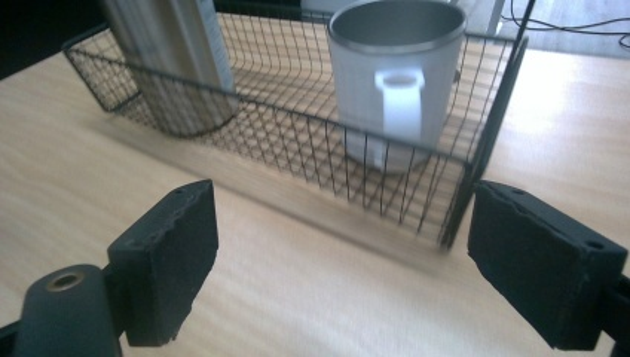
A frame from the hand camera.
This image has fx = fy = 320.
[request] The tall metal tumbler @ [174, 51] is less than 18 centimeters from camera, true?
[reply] no
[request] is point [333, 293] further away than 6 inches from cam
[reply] yes
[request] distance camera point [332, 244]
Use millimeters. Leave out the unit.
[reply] 219
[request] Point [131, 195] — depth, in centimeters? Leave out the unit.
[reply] 27.1
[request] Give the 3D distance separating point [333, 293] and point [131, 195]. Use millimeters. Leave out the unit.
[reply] 190
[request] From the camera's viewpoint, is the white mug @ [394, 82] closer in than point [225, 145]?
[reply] yes
